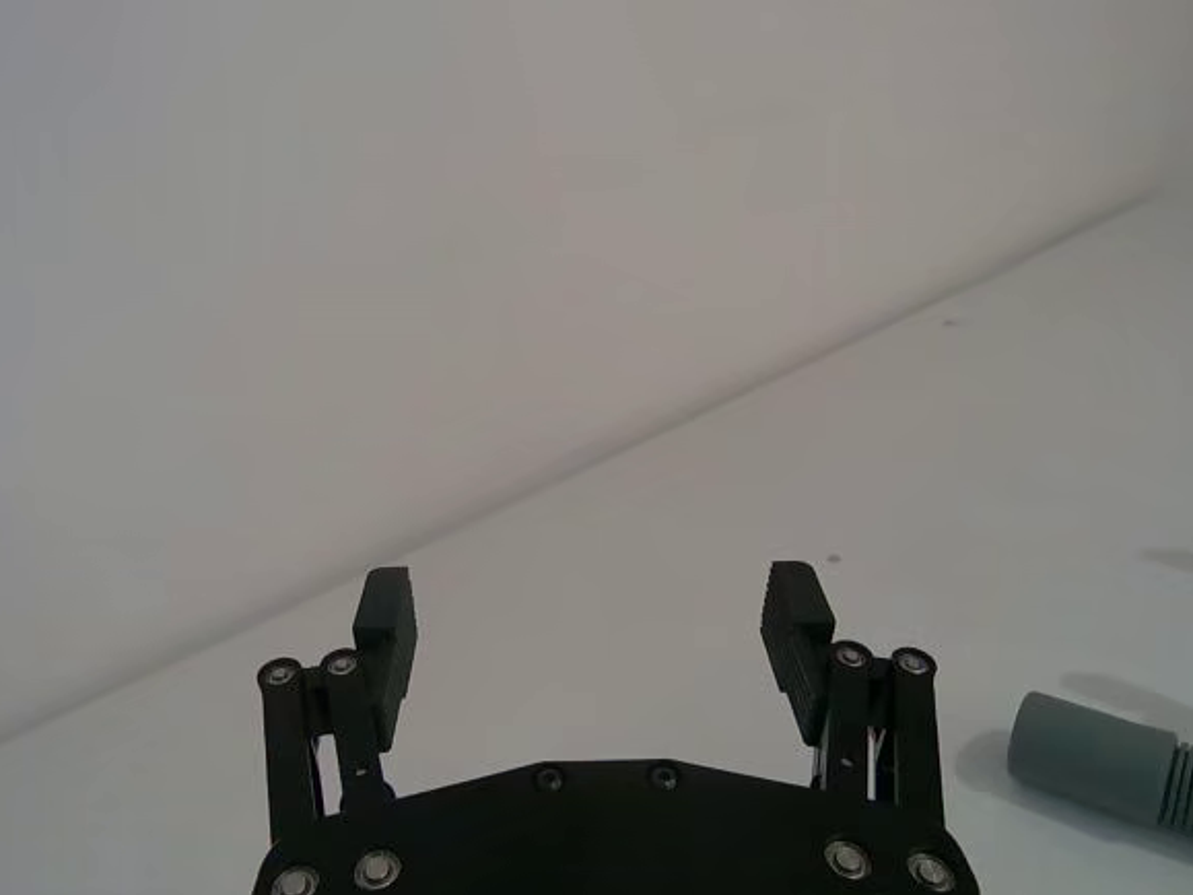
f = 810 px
Question: Does the grey cuff at column 1109, row 757 measure wider than 0.01m across?
Answer: yes

